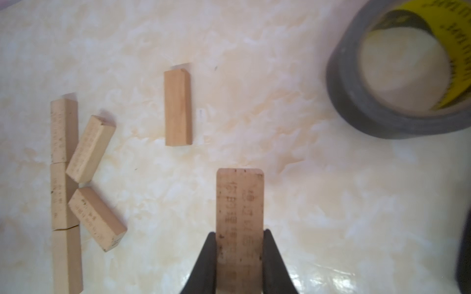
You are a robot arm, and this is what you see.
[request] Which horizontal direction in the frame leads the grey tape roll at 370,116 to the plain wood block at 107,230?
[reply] left
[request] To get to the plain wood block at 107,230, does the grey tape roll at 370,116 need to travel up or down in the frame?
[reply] down
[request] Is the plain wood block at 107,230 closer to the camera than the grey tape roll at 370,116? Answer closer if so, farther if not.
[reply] farther
